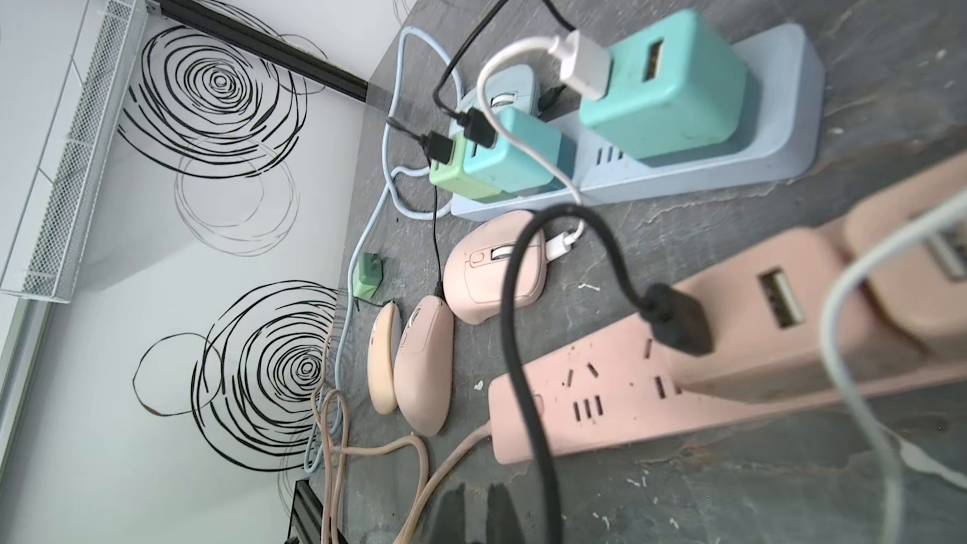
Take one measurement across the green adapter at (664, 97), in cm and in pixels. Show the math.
True size ~ 4.0 cm
Opposite edges: (633, 35), (691, 148)
Size in pixels = sqrt((691 - 633)**2 + (148 - 35)**2) = 127 px
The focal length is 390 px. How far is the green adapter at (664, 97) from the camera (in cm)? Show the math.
Depth = focal length * true size / size in pixels = 390 * 4.0 / 127 = 12.3 cm
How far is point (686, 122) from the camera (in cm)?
12.5
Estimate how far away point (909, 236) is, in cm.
5.5
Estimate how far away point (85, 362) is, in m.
0.571
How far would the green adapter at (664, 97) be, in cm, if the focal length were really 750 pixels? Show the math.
Depth = focal length * true size / size in pixels = 750 * 4.0 / 127 = 23.6 cm
